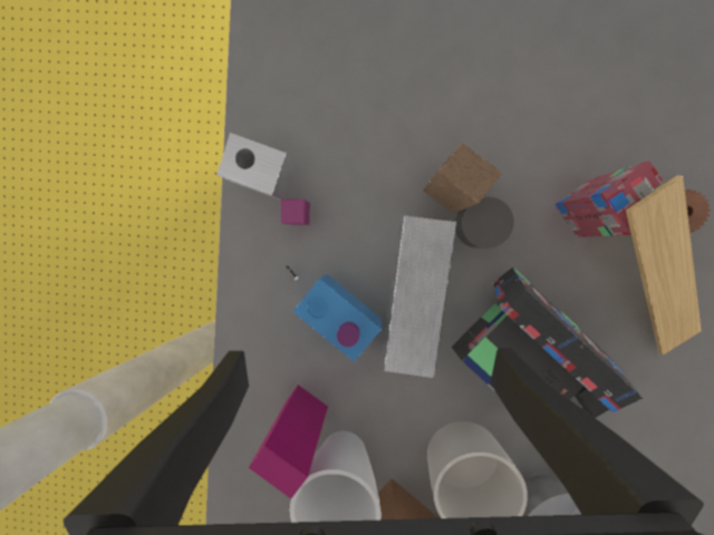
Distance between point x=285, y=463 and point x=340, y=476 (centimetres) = 16.4 cm
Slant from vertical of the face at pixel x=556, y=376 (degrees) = 90 deg
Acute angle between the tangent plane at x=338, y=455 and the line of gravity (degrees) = 10 deg
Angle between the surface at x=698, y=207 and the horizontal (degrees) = 1 deg
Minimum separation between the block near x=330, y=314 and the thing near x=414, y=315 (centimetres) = 0.8 cm
